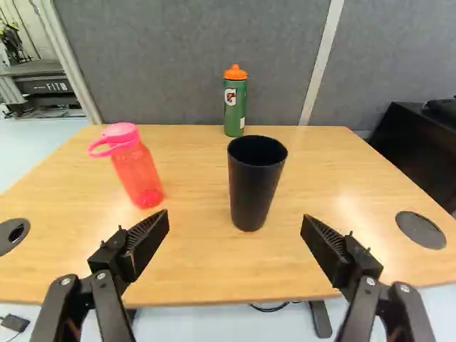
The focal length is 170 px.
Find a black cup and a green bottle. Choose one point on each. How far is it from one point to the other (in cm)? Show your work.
Black cup: at (257, 157), depth ≈ 30.4 cm
Green bottle: at (235, 78), depth ≈ 49.7 cm
Offset across the image ≈ 26.0 cm
Depth offset = 49.7 − 30.4 = 19.3 cm
Distance = √(offset across the image² + depth offset²) = √(26.0² + 19.3²) = 32.4 cm
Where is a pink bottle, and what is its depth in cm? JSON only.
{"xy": [132, 160], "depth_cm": 28.3}
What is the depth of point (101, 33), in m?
0.508
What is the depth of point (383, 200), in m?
0.405
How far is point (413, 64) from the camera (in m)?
0.606
